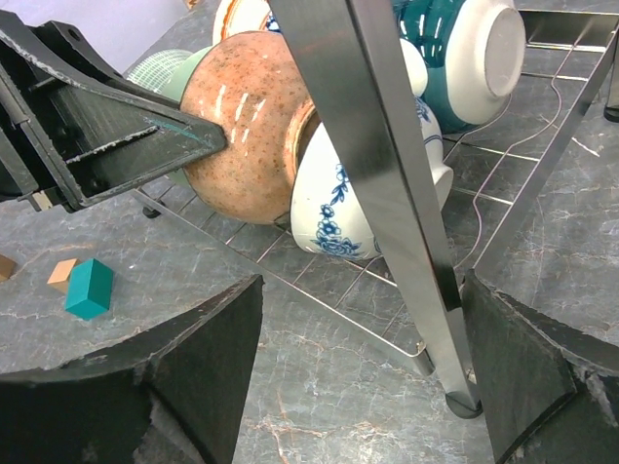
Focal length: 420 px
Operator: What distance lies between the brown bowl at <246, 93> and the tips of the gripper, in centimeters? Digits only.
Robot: 14
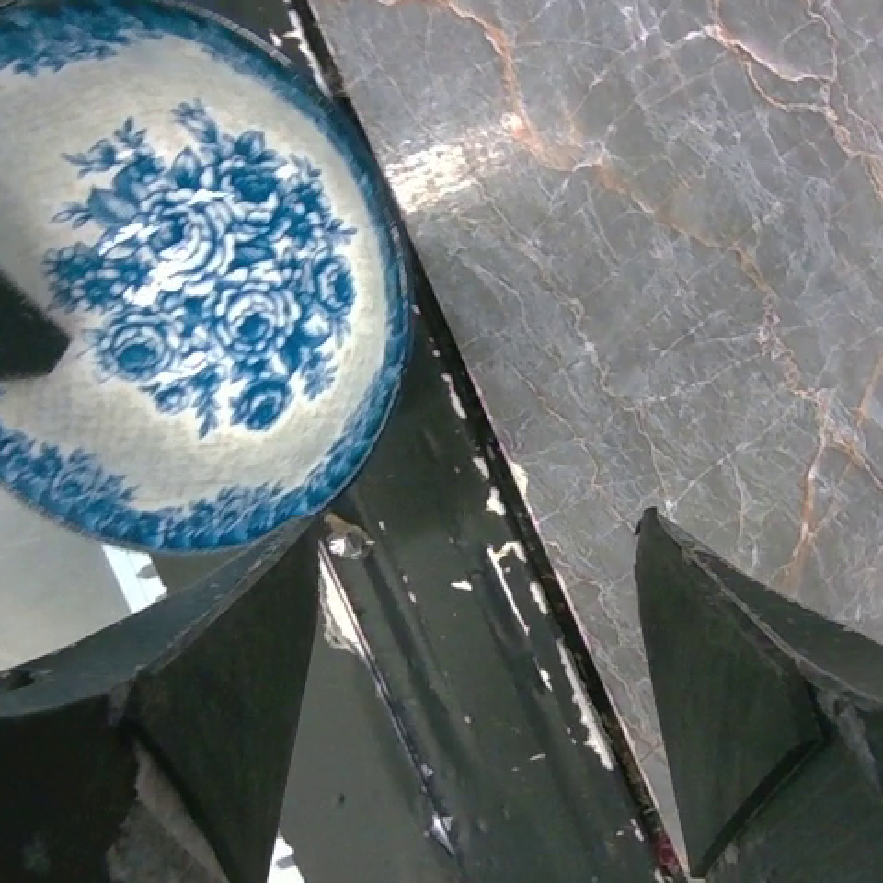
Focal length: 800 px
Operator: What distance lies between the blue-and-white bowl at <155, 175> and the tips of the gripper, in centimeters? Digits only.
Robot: 12
